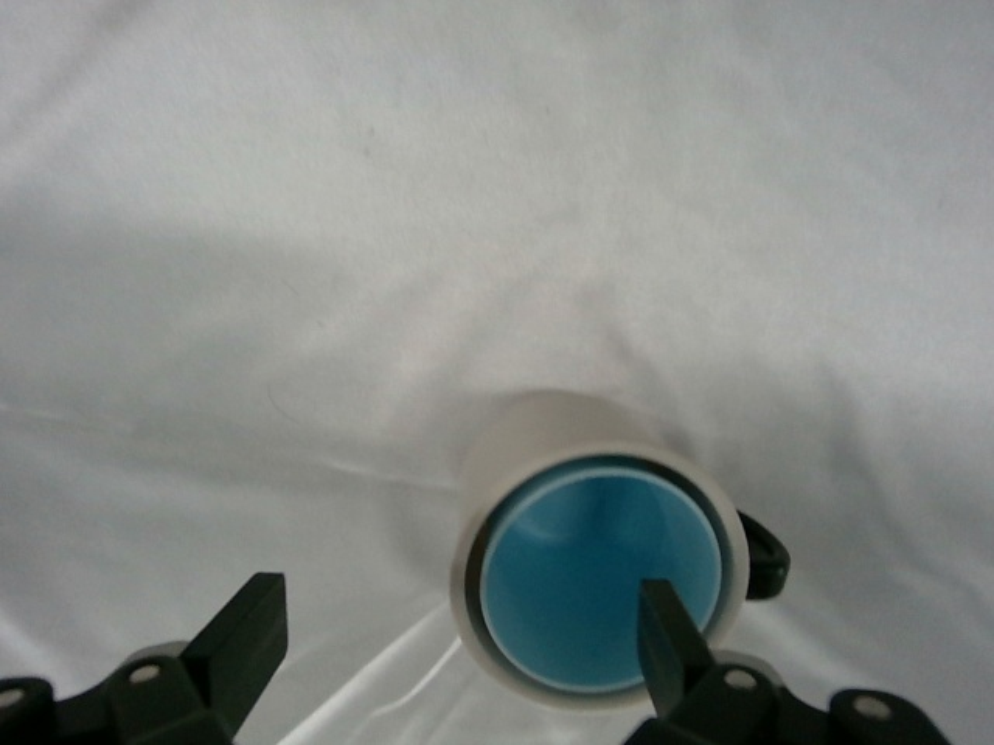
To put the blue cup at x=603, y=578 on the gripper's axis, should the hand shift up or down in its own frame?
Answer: To aim directly at the blue cup at x=603, y=578, the end effector must shift, in its own frame, down.
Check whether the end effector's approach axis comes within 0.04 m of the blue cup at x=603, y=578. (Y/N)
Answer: N
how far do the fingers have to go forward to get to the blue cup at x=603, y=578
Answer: The blue cup at x=603, y=578 lies ahead of the gripper tips, along the gripper axis, by 0.071 m.
